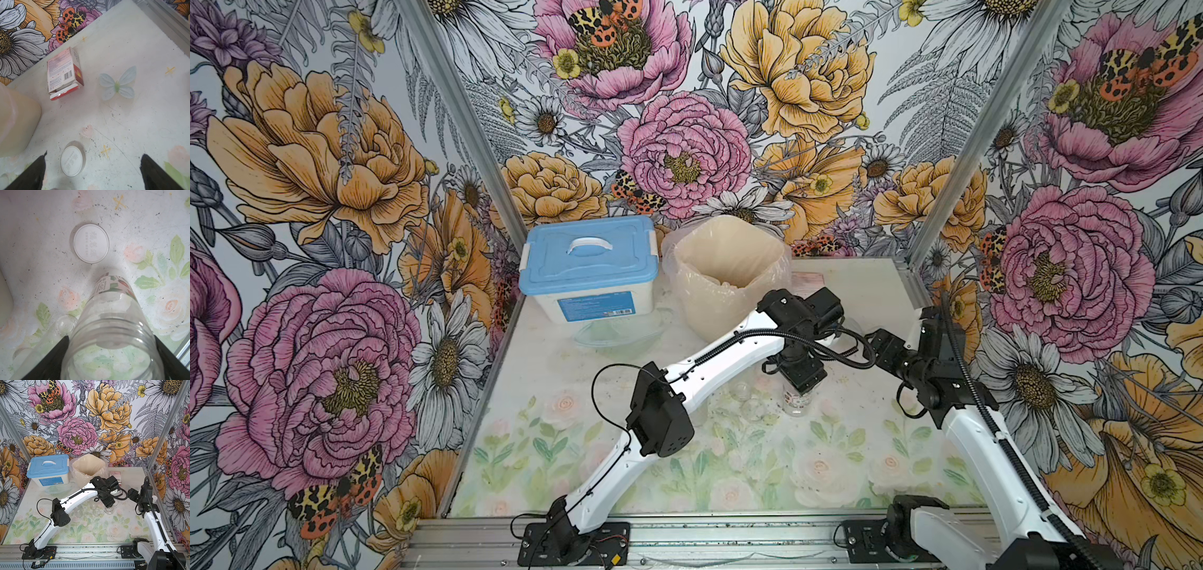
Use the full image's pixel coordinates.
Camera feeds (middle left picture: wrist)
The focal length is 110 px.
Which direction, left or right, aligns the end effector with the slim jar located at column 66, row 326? left
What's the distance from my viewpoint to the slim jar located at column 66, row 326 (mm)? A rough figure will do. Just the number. 232
